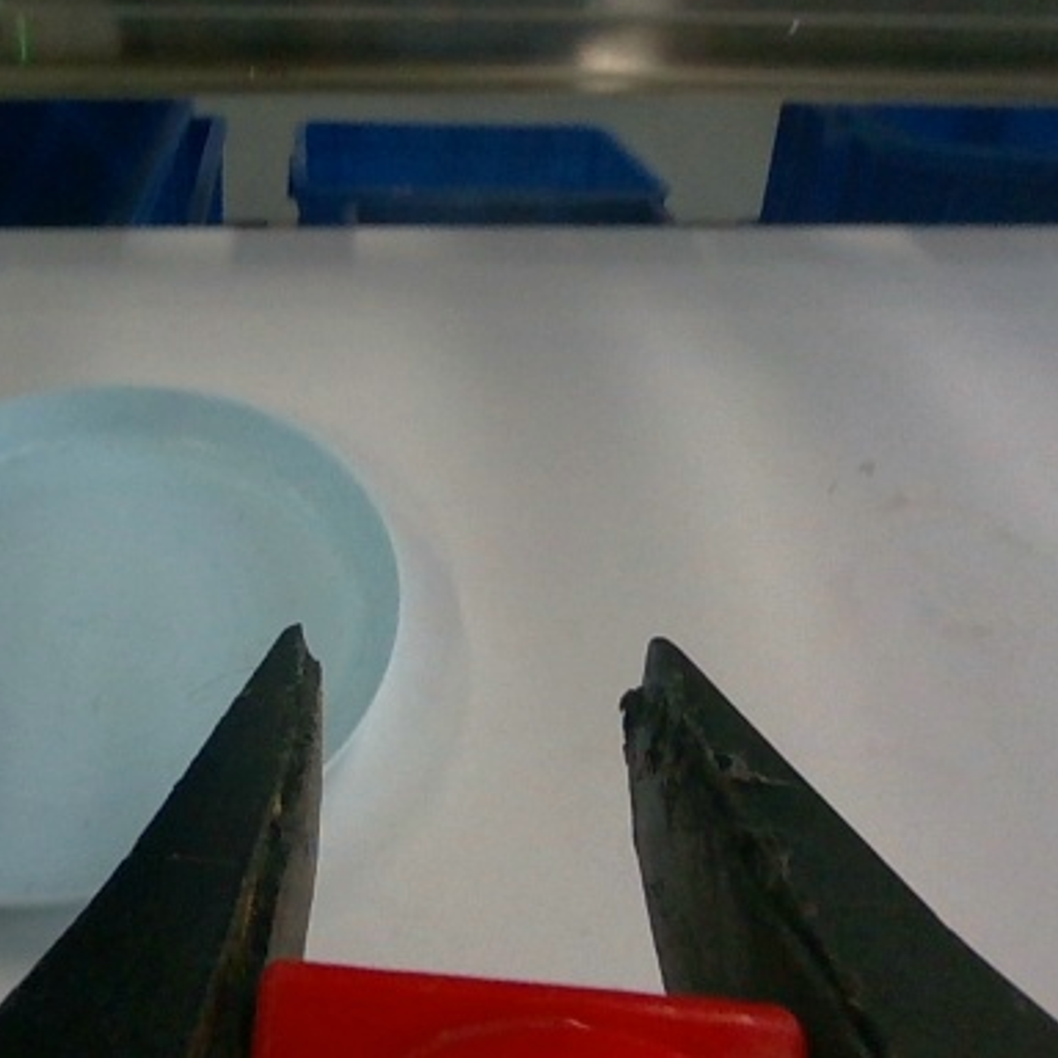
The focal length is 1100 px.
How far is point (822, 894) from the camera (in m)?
0.068
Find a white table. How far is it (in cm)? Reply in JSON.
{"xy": [902, 455], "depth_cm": 41.4}
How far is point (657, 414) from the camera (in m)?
0.429
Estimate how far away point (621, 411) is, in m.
0.430
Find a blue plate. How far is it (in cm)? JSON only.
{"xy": [61, 632], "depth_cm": 32.1}
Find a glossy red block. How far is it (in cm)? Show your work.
Position in the image: (533, 1012)
Edge pixels: (260, 1009), (783, 1009)
Apparent size = 783 - 260 = 523 px
Real size ~ 3.2 cm
Depth = focal length * real size / apparent size = 1100 * 3.2 / 523 = 6.7 cm
